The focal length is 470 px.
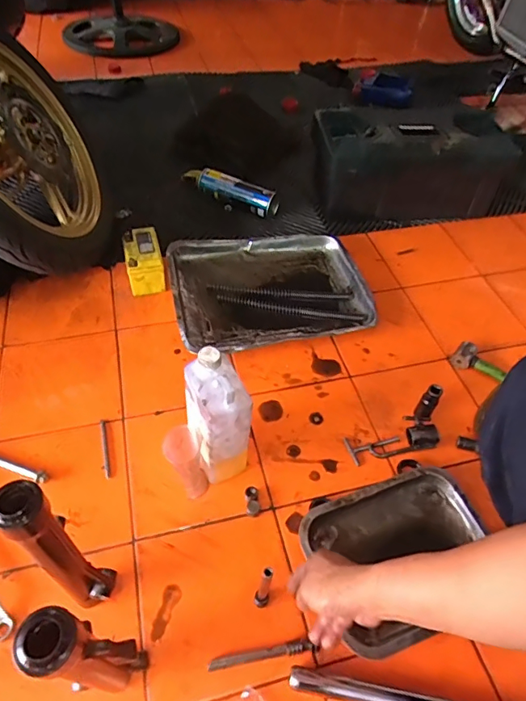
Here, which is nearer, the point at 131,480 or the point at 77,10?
the point at 131,480

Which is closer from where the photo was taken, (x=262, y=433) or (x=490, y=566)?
(x=490, y=566)

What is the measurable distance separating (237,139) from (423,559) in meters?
1.252

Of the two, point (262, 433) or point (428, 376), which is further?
point (428, 376)

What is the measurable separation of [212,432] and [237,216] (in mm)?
732

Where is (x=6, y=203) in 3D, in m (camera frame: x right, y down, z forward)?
(-0.420, -0.241, 0.768)

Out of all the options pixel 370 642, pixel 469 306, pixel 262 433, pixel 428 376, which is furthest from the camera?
pixel 469 306

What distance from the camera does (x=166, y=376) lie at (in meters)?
0.832

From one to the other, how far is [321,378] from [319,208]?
0.534 m

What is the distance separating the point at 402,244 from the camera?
1.095 m

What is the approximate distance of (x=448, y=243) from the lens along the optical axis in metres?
1.102

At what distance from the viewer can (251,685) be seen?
555 millimetres

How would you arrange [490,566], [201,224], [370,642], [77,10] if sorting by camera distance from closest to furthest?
[490,566], [370,642], [201,224], [77,10]

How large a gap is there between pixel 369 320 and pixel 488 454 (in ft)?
1.517

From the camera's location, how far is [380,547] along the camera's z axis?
2.198ft

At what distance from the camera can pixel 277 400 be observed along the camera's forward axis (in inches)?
32.02

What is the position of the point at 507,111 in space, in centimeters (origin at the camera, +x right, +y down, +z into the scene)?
(90.3, -88.1, 173.3)

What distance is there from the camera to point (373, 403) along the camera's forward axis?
82.0cm

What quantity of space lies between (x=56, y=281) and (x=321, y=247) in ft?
1.876

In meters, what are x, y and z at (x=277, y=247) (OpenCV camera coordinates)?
(0.032, -0.227, 1.035)

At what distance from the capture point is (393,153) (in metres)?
1.045

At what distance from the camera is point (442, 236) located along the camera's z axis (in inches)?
44.24

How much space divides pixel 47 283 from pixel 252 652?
77.4cm
